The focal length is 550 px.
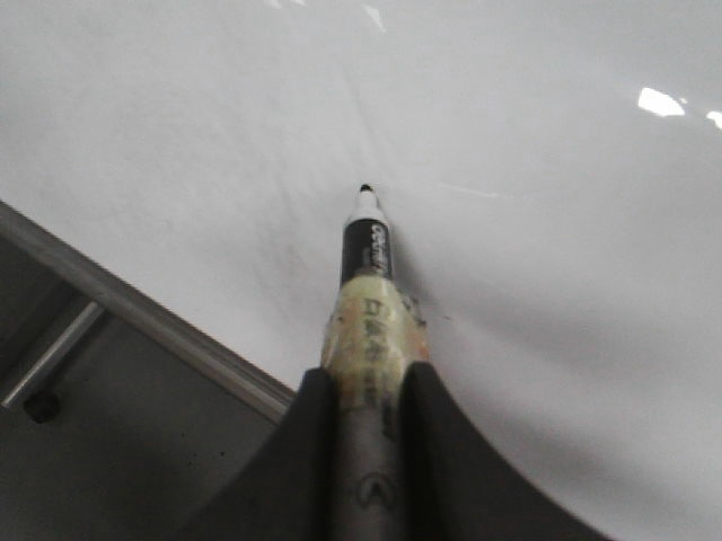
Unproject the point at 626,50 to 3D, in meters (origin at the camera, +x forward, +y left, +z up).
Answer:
(0.138, -0.065, 0.052)

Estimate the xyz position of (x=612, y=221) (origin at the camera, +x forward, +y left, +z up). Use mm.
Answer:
(152, -68, 10)

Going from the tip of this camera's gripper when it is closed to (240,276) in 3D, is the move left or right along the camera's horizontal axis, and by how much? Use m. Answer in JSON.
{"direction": "left", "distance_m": 0.053}

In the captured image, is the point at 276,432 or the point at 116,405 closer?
the point at 276,432

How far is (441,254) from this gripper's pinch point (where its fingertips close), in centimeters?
7.7

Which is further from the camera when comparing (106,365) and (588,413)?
(106,365)

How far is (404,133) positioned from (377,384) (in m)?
0.094

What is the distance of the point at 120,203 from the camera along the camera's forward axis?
0.833ft

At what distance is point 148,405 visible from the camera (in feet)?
3.878

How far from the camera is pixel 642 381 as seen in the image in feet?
0.532

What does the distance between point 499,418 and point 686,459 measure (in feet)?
0.182

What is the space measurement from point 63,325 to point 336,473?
133.7 centimetres

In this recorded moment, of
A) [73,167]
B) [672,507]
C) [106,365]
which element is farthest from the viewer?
[106,365]

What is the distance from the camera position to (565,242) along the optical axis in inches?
6.32

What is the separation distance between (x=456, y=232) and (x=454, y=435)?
0.100m

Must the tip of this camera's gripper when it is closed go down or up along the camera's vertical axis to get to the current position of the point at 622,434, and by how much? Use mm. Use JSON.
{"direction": "down", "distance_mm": 22}

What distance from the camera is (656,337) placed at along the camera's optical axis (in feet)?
0.513

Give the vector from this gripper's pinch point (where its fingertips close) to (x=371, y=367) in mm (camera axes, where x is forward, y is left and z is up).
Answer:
(-8, -1, 10)

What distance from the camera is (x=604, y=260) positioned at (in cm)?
15.7

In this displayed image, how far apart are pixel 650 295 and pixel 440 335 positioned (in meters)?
0.067

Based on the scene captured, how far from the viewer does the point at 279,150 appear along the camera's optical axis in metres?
0.201

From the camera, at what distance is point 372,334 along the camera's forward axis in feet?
0.384

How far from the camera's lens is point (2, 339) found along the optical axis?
116.8 cm

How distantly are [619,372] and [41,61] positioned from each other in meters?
0.265

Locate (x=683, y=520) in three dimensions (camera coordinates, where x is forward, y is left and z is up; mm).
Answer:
(169, -97, -80)

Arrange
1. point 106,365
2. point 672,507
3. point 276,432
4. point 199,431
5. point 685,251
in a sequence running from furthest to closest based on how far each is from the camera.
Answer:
point 106,365
point 199,431
point 672,507
point 685,251
point 276,432
